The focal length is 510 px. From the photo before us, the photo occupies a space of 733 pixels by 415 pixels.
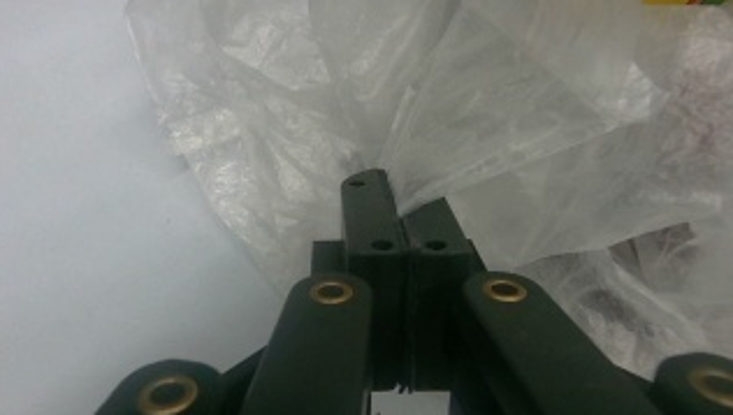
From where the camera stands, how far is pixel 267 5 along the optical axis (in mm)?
157

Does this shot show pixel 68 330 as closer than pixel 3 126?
Yes

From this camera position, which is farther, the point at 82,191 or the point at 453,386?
the point at 82,191

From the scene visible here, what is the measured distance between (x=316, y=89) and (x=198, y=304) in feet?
0.224

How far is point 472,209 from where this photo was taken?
118 mm

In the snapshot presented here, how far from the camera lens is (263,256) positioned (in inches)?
4.82

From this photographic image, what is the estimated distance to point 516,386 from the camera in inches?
2.35

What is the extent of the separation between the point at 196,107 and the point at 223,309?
2.33 inches

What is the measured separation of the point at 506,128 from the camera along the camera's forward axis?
11.7cm

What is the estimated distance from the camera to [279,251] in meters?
0.124

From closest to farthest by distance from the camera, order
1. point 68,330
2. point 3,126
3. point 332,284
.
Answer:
point 332,284
point 68,330
point 3,126

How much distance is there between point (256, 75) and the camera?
5.84 inches

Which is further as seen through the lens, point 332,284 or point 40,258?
point 40,258

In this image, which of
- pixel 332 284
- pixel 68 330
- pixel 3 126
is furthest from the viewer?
pixel 3 126

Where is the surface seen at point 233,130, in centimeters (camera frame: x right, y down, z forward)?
(-3.7, -2.1, 14.1)

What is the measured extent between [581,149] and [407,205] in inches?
1.89

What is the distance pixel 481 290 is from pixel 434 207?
0.028 m

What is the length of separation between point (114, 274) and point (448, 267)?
0.087 meters

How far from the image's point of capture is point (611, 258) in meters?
0.129

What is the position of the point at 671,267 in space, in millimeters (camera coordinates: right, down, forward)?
(78, 16, 130)

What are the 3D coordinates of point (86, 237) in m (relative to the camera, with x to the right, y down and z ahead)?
(-0.072, 0.008, 0.128)

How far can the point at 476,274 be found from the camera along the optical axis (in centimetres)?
8.0

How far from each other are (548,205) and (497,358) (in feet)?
0.209
